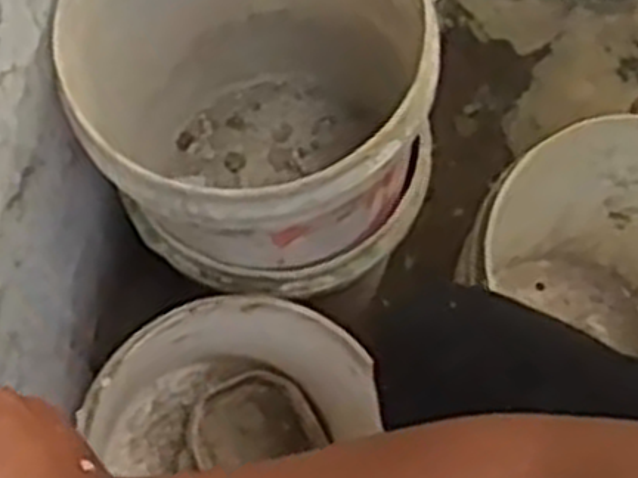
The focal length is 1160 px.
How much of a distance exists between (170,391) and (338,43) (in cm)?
49.1

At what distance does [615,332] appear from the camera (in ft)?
4.868

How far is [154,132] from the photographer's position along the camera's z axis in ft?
4.467

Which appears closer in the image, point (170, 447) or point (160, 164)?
point (160, 164)

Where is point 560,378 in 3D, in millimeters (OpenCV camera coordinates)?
(166, 96, 787)

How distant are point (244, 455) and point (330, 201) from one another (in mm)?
614

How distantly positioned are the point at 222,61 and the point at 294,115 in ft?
0.392

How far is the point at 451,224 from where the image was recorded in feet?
5.312

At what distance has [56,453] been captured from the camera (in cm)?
54.6

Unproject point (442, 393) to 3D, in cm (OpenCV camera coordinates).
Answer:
(9.0, 11.2, 83.5)

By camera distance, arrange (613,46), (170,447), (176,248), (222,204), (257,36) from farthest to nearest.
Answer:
(613,46)
(170,447)
(257,36)
(176,248)
(222,204)

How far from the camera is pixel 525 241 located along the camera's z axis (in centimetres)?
147.6

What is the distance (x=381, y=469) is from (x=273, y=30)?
896 mm

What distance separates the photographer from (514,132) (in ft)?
5.368

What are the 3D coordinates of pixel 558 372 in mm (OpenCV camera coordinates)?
(166, 92, 789)

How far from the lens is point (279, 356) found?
138.5 cm

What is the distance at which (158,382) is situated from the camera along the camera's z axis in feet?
4.903

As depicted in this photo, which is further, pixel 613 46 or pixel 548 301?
pixel 613 46

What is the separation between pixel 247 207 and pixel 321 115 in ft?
1.466

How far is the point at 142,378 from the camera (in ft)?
4.832

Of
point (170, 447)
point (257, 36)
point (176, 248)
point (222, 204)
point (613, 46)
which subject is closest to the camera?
point (222, 204)

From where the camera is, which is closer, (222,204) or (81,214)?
(222,204)

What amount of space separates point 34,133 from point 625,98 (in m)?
0.979
